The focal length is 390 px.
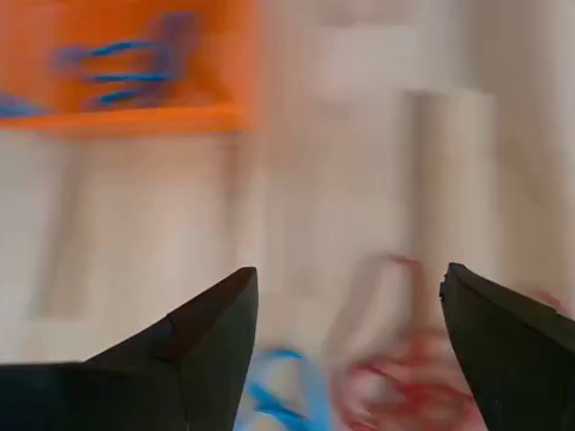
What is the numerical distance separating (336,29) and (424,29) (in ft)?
0.164

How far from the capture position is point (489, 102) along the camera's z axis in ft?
0.661

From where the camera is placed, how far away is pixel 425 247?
0.656 ft

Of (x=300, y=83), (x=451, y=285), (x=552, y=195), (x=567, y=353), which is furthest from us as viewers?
(x=300, y=83)

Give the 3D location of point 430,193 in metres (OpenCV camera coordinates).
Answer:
(0.077, -0.012, 0.202)

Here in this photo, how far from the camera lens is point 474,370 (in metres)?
0.084

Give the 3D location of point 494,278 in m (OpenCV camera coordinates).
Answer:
(0.106, 0.032, 0.191)

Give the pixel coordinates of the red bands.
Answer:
[399,358]

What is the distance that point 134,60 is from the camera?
0.244 m

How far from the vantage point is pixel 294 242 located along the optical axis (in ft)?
0.701

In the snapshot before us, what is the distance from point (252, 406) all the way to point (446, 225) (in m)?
0.140

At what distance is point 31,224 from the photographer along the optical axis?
246 mm

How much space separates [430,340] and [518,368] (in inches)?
5.29

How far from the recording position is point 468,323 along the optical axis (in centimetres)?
8.6

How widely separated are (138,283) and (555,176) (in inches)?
9.23

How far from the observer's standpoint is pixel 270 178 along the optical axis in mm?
220

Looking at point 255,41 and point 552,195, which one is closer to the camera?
point 552,195

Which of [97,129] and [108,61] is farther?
[108,61]
